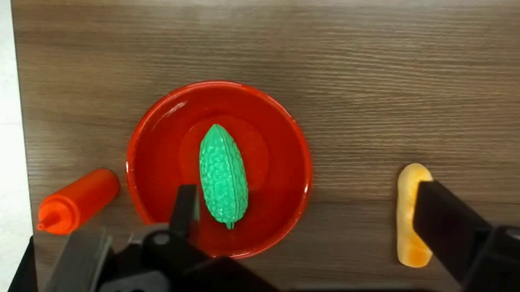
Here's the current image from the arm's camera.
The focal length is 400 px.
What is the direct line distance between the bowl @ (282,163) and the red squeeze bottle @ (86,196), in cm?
Straight line: 17.5 centimeters.

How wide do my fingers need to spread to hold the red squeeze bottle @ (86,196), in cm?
I'd say 3.4 centimeters.

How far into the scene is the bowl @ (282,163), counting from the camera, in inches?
14.6 inches.

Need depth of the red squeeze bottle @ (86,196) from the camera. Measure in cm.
Maybe 34.4 centimeters.

